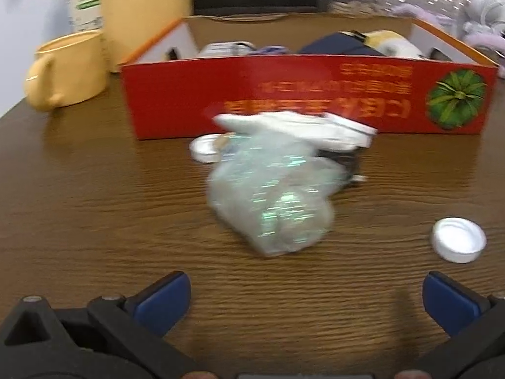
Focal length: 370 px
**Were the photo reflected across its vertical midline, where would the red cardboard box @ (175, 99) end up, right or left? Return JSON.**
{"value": "right"}

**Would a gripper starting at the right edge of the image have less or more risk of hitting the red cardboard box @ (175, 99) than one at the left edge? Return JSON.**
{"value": "less"}

